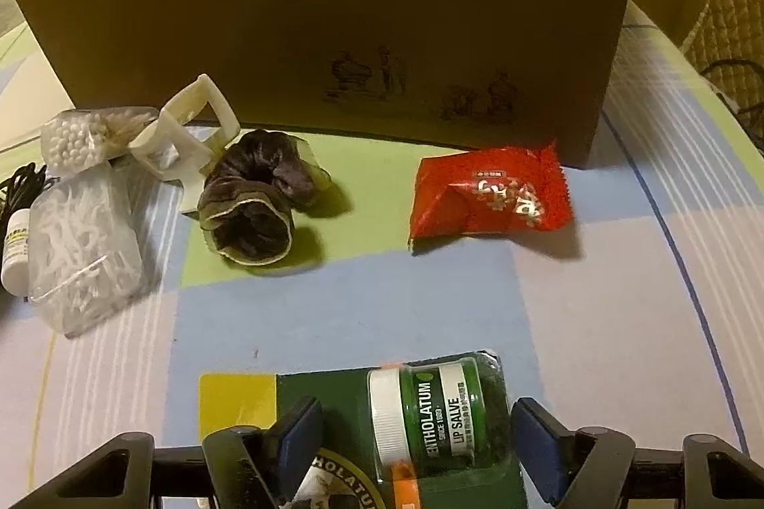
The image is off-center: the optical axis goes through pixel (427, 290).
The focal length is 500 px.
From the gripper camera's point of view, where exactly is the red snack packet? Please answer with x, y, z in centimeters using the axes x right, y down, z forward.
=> (2.9, -3.5, 19.1)
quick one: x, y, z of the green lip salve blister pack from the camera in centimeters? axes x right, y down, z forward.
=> (0.5, 3.9, 13.9)
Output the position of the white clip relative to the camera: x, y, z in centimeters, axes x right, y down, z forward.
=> (-9.5, -6.3, 18.0)
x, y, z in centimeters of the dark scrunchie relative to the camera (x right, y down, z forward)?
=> (-6.3, -3.2, 18.9)
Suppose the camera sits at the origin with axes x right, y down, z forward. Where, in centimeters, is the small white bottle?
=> (-21.1, -2.2, 20.1)
